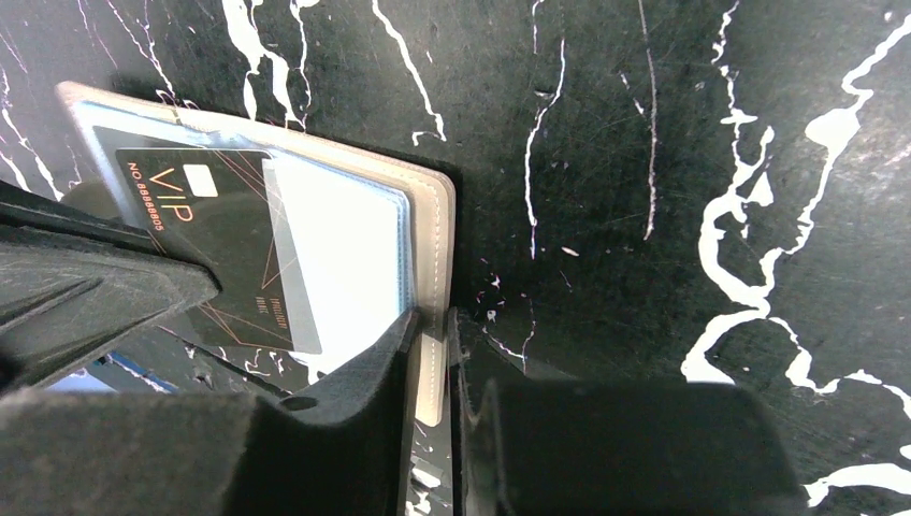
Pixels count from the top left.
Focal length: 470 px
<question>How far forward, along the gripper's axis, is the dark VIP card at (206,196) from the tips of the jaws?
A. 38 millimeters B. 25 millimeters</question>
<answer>A</answer>
